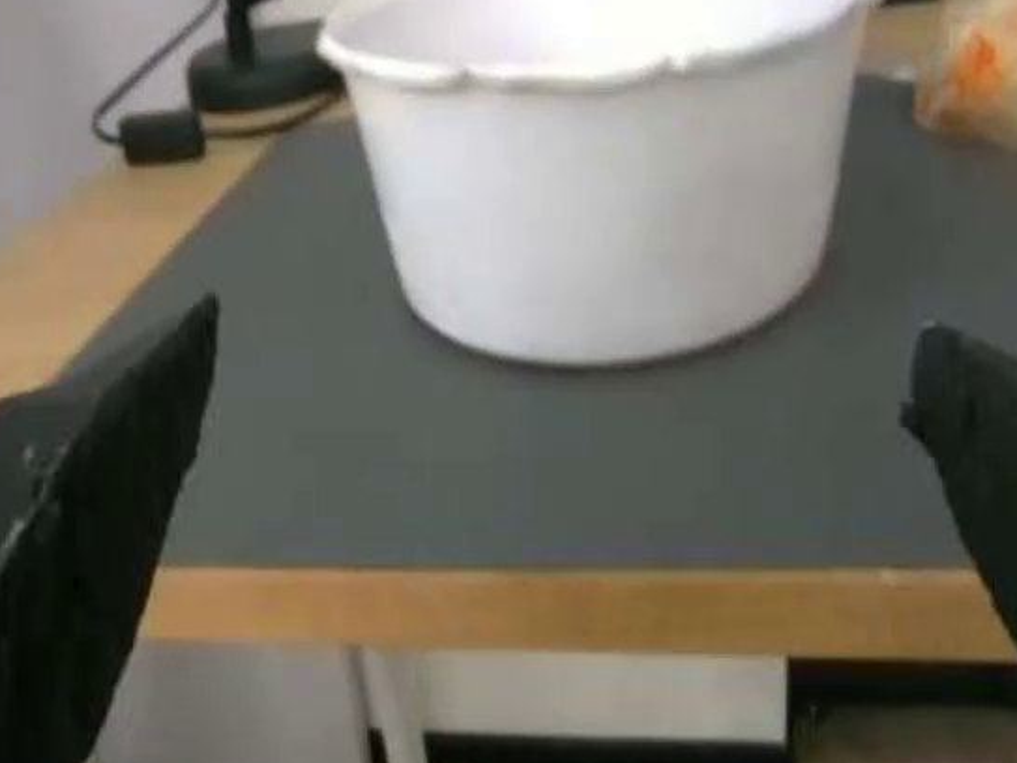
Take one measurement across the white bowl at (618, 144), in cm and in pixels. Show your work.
True size ≈ 17.6 cm
Edges: (377, 193), (849, 98)
Size in the image = sqrt((849 - 377)^2 + (193 - 98)^2) = 481 px
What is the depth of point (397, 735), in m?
1.096
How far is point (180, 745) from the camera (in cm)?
121.3
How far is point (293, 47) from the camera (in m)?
0.732
